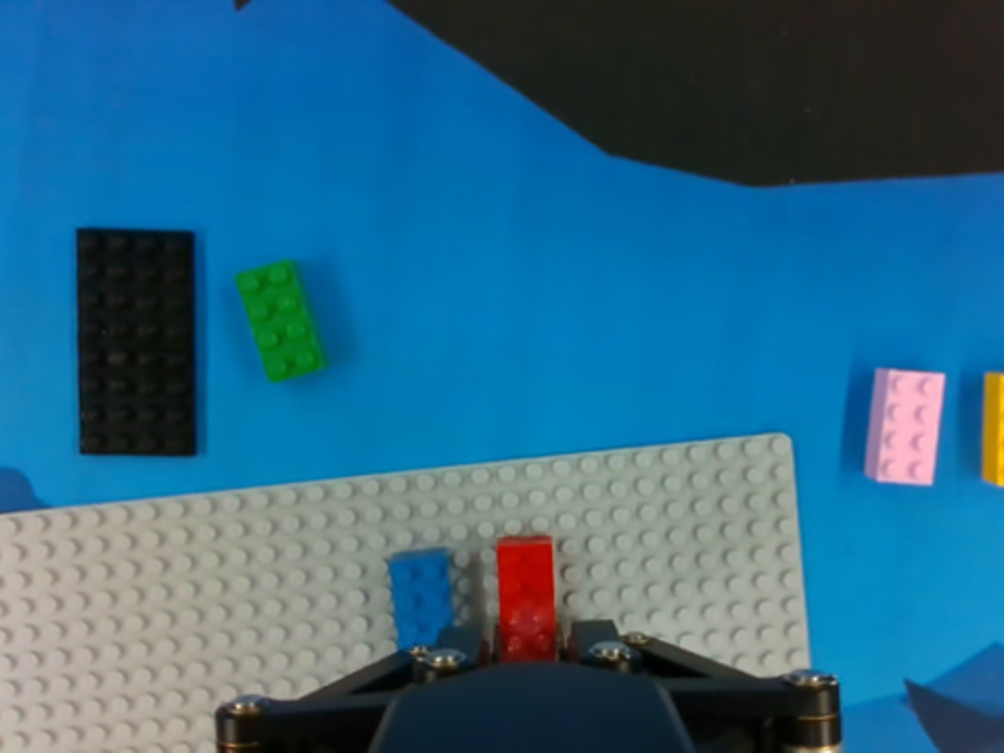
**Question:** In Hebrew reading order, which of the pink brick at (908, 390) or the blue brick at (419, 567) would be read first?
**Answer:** the pink brick

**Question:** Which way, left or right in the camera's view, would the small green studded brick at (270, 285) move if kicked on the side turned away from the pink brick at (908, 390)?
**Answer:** right

